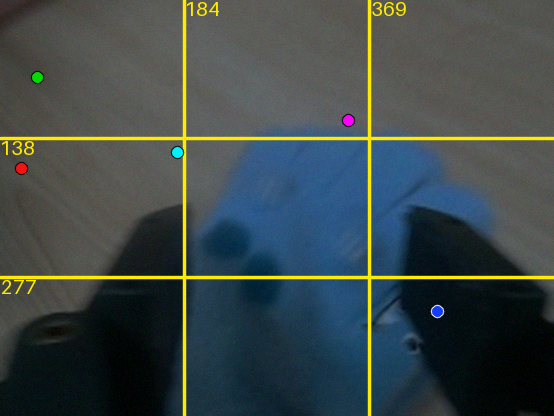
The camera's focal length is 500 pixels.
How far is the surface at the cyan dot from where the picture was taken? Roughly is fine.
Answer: Somewhere near 187 mm.
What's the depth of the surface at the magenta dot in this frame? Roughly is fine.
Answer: It's 191 mm away.
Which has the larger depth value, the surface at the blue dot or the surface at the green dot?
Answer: The surface at the green dot is the farther one.
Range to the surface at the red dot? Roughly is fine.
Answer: The depth is 187 mm.
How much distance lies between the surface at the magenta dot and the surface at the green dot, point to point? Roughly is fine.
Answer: About 136 mm.
